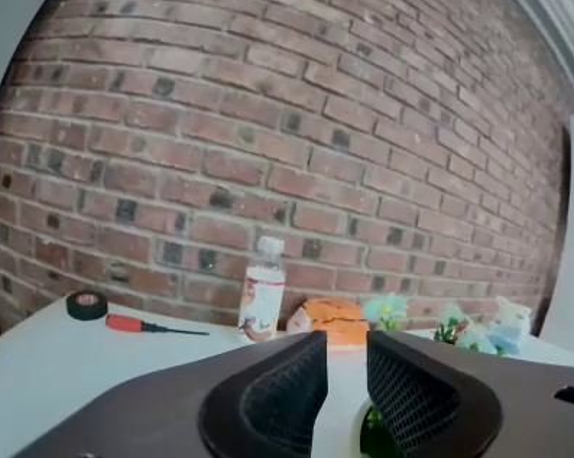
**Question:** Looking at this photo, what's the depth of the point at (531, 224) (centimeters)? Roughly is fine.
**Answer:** The camera is 56 cm from the point at (531, 224).

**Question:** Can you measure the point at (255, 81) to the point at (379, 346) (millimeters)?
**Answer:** They're about 466 mm apart.

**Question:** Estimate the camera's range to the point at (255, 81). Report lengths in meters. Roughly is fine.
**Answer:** The point at (255, 81) sits about 0.39 m away.

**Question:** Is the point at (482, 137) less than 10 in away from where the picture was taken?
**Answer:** no

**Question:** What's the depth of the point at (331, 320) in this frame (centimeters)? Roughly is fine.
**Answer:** The camera is 37 cm from the point at (331, 320).

